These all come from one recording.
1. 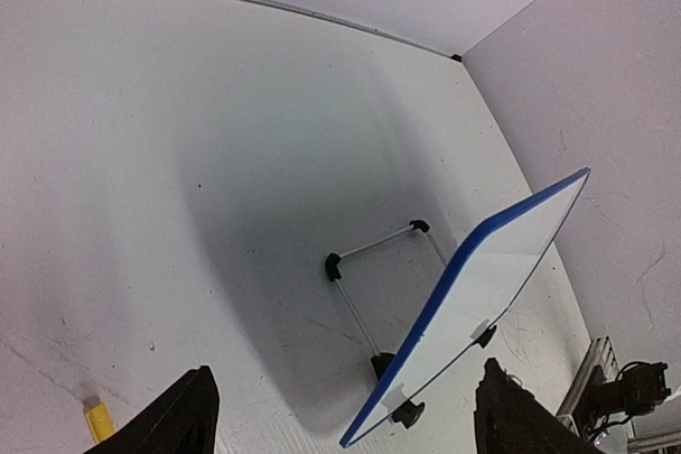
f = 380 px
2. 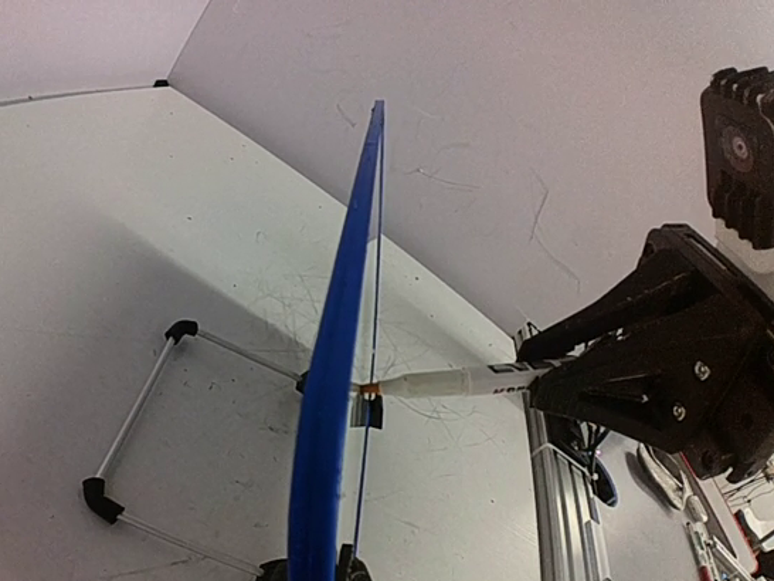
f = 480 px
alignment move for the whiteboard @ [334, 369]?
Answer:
The move is 0.0 inches to the right and 2.2 inches up.
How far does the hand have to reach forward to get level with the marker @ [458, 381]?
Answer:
2.7 inches forward.
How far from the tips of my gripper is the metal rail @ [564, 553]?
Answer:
16.0 inches from the fingertips.
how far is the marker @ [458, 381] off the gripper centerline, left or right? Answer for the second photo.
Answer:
About 1.7 inches to the right, I think.
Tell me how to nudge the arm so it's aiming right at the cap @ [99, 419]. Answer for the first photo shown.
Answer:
Just 6.1 inches to the left and 4.4 inches down.
